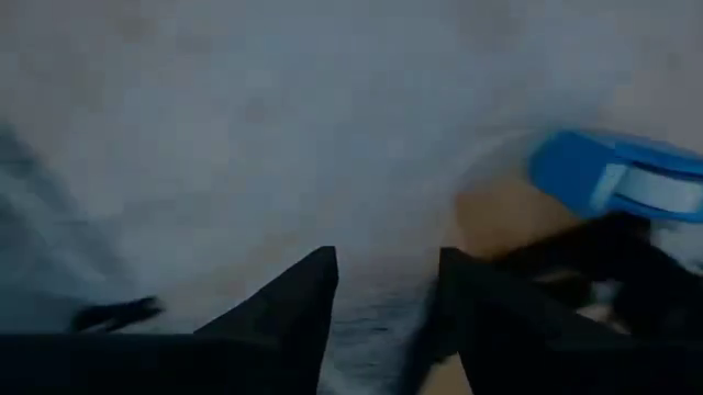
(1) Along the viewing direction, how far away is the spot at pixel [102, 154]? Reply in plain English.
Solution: Estimated at 22.8 centimetres.
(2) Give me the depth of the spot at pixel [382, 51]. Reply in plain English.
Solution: Approximately 21.9 centimetres.
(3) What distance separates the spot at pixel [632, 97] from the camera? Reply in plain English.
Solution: 24.7 centimetres from the camera.
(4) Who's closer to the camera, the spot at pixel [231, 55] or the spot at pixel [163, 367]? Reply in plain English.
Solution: The spot at pixel [163, 367] is closest.
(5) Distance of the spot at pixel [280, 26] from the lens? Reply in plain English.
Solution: It's roughly 20.8 centimetres from the lens.
